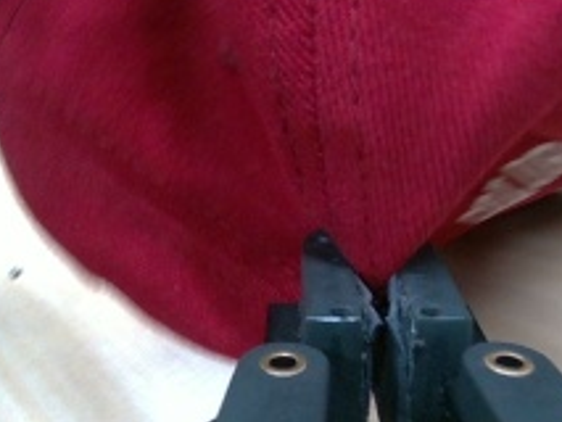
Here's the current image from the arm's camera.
**Question:** What's the depth of the cap at pixel (373,77) in this frame? Use a full sentence.
**Answer:** The distance from the camera to the cap at pixel (373,77) is 0.086m.

**Question:** Could you estimate how far the surface at (449,149) is from the camera? Use a full sentence.
**Answer:** The surface at (449,149) has a depth from the camera of 0.086m.

**Question:** For the log: distance between the cap at pixel (373,77) and the surface at (93,286)? Use a full sentence.
**Answer:** The actual distance between the cap at pixel (373,77) and the surface at (93,286) is close to 0.258m.

**Question:** What's the depth of the surface at (93,286) in this frame? Use a full sentence.
**Answer:** The surface at (93,286) is at a depth of 0.309m.

